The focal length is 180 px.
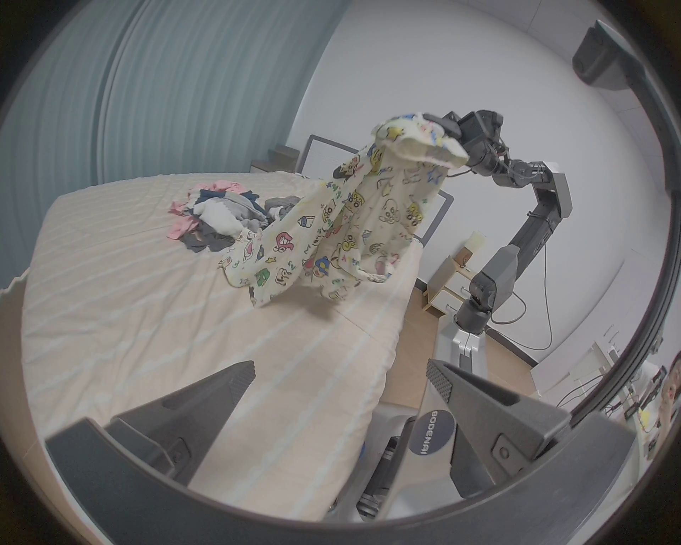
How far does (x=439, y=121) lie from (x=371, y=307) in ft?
1.58

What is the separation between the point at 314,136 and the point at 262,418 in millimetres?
2075

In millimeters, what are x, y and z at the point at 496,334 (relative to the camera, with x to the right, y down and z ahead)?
(1654, 658, 1525)

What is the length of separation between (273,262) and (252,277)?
8.5 cm

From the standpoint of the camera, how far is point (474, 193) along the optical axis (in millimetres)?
1168

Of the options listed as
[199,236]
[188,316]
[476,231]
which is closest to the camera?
[188,316]

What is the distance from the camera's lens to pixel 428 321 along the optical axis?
1392mm

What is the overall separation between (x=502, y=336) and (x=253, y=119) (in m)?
3.24

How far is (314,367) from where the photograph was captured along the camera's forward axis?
0.33 meters

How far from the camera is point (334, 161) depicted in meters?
1.57

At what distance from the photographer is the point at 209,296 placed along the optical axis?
1.153 ft

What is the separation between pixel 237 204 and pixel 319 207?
427 millimetres

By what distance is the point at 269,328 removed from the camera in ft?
1.18

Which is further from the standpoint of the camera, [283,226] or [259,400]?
[283,226]

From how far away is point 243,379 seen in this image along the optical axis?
3.28 inches

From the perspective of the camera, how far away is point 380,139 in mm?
176

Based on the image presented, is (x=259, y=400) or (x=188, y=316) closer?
(x=259, y=400)

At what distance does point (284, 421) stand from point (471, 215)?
5.451 feet

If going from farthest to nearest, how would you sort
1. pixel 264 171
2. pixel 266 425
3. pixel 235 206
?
pixel 264 171 → pixel 235 206 → pixel 266 425

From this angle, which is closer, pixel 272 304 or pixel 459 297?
pixel 272 304

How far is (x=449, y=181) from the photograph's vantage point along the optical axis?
1.23 metres

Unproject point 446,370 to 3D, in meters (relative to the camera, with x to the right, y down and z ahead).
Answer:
(0.052, 0.048, 0.075)

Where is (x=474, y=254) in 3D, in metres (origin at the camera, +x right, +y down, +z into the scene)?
(1.124, -0.145, 1.320)
